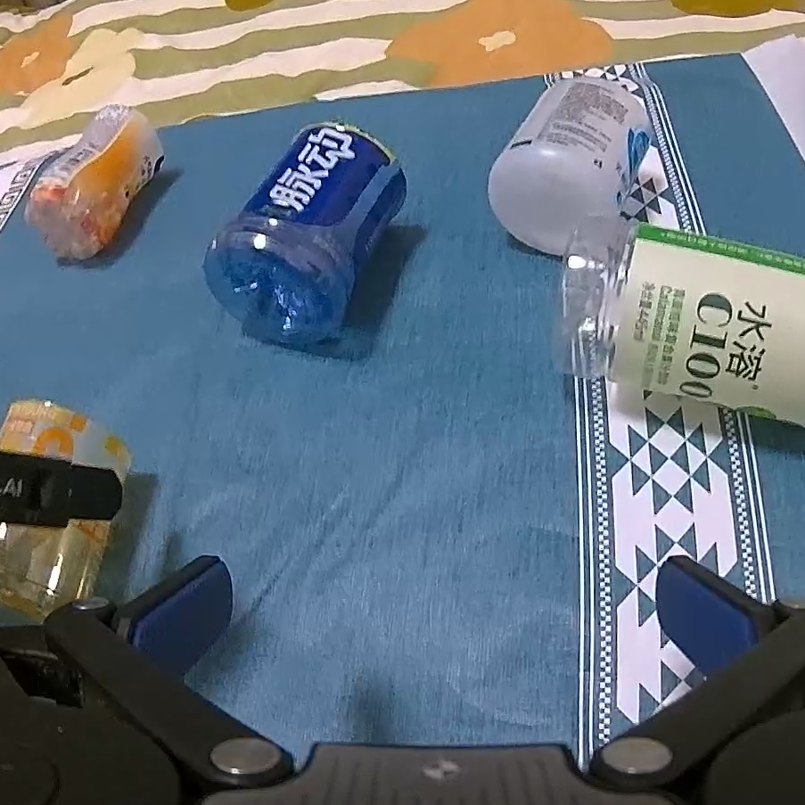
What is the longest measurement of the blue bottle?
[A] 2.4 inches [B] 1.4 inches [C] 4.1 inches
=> C
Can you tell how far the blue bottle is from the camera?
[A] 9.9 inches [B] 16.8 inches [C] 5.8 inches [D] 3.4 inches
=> A
